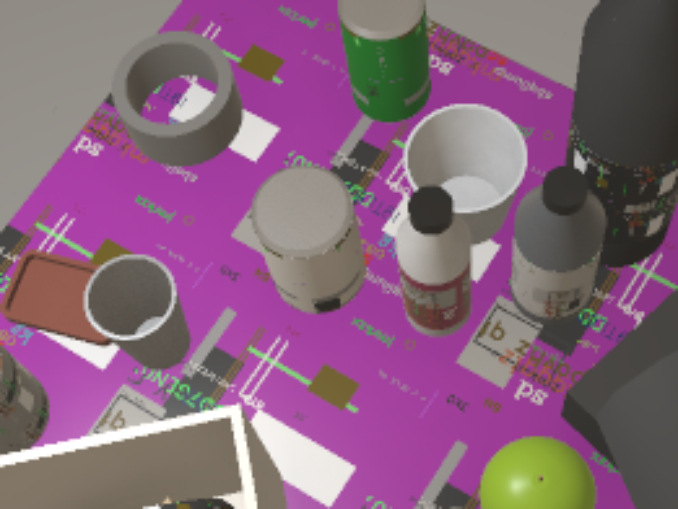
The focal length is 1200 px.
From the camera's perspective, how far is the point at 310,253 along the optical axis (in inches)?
33.62

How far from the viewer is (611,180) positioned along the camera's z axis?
825mm

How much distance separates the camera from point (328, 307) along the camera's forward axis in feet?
3.077

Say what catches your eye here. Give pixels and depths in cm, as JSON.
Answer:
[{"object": "tray", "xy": [50, 297], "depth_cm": 97.9}, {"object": "bottle", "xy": [435, 263], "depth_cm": 82.1}]

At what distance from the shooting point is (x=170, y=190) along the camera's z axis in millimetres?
1013

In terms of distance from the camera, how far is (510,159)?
3.056ft

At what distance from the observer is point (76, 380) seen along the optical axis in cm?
94.8
